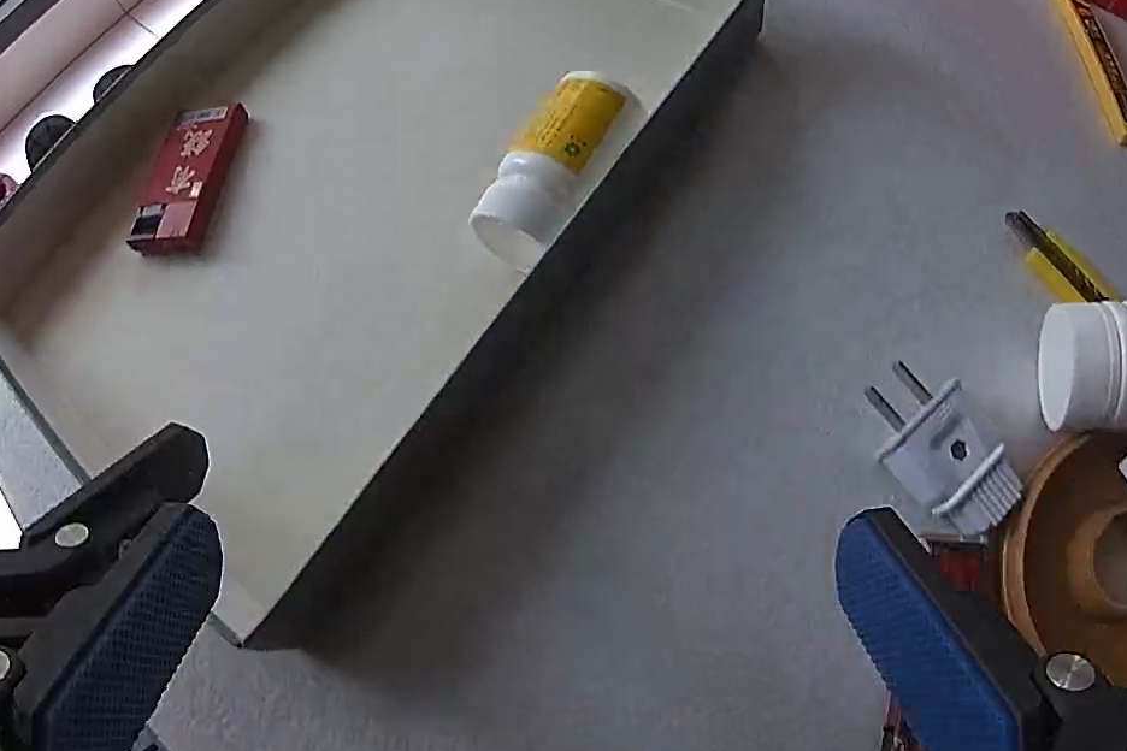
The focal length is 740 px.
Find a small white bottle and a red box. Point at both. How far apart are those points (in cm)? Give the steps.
Small white bottle: pixel (526, 205), depth ≈ 21.4 cm
Red box: pixel (192, 161), depth ≈ 27.1 cm
Gap across the image ≈ 13.6 cm
Depth gap = 27.1 - 21.4 = 5.7 cm
Distance = sqrt(gap across the image^2 + depth gap^2) = sqrt(13.6^2 + 5.7^2) = 14.7 cm
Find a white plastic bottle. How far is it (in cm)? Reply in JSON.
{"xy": [1115, 362], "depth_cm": 16.0}
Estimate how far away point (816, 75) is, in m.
0.270
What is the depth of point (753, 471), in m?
0.204
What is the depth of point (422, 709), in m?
0.185
